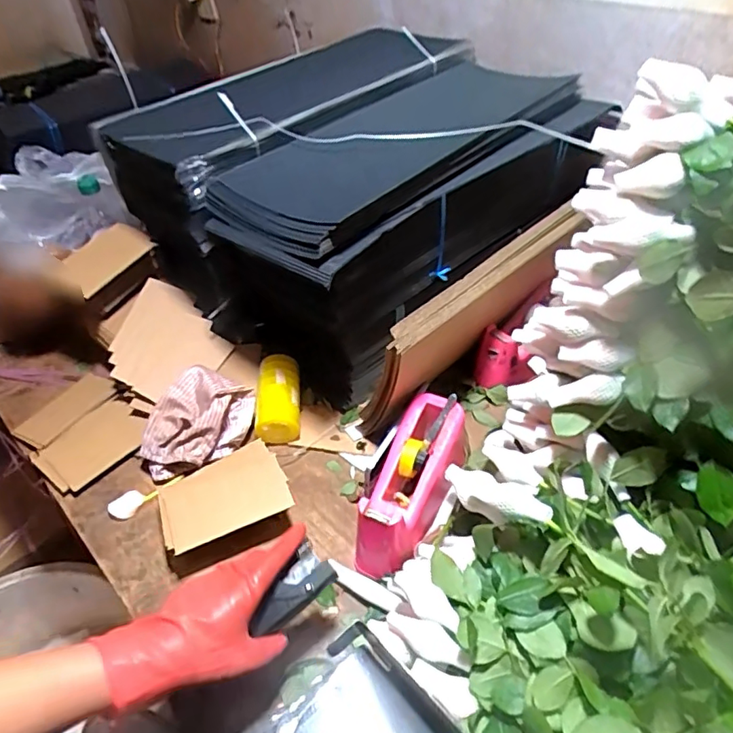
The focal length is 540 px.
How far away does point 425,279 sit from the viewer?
0.741m

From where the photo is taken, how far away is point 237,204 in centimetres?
68.9

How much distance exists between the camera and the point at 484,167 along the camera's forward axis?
0.698 metres

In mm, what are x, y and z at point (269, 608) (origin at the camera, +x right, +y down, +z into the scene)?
(-91, 227, 505)

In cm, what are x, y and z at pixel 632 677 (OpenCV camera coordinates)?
(21.1, 24.7, 42.8)

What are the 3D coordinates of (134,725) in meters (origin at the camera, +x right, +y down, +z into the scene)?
(-0.230, 0.355, 0.532)

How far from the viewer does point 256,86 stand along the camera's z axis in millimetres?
991

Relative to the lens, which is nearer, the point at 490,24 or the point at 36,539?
the point at 490,24

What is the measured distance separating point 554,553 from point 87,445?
64.4cm

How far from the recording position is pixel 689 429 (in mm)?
509

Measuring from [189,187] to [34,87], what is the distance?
225.5cm

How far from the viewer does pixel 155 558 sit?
0.648 m

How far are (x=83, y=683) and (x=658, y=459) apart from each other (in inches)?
21.29

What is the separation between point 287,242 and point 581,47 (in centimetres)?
59.8

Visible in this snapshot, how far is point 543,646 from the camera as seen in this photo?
44.9 cm

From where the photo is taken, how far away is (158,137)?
29.57 inches

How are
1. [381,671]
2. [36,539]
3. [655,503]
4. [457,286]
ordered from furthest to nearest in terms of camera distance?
1. [36,539]
2. [457,286]
3. [655,503]
4. [381,671]

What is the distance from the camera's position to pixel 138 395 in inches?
30.99

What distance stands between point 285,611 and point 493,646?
0.191 meters

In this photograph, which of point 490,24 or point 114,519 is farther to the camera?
point 490,24

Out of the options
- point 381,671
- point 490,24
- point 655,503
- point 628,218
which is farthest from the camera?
point 490,24

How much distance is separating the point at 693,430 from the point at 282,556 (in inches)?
15.97

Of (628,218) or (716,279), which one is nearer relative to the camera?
(716,279)
